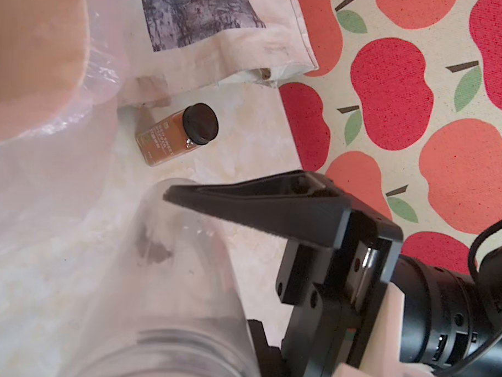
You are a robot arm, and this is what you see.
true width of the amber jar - 1.7 inches.
